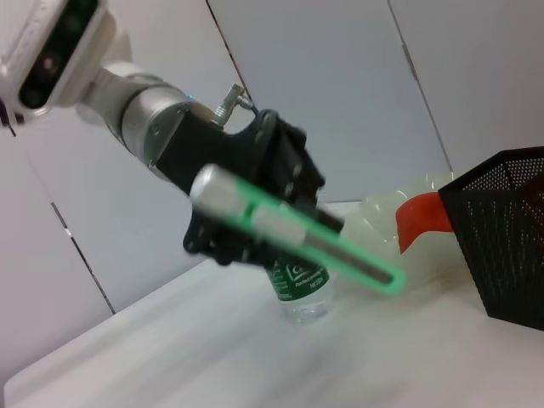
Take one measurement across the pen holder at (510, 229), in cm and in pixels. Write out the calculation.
Physical size ~ 12.2 cm
Opposite edges: (492, 157), (492, 316)
Apparent size = 316 - 157 = 159 px
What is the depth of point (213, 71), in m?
0.972
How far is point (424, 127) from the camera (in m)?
0.691
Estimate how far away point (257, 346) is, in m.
0.526
